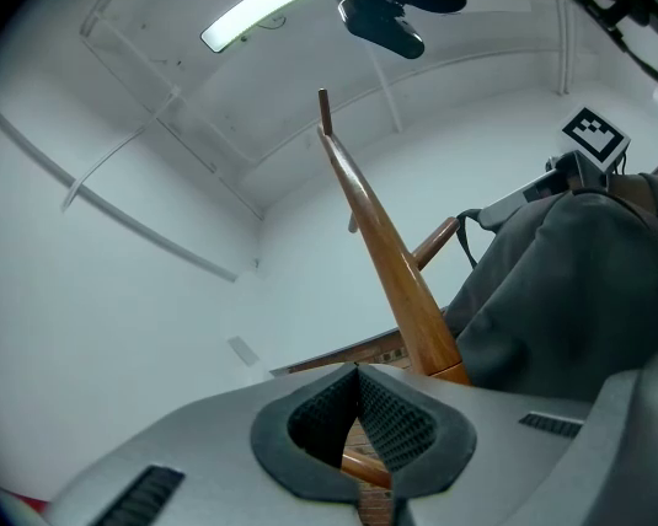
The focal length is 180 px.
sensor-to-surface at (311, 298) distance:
117.6 cm
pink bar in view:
no
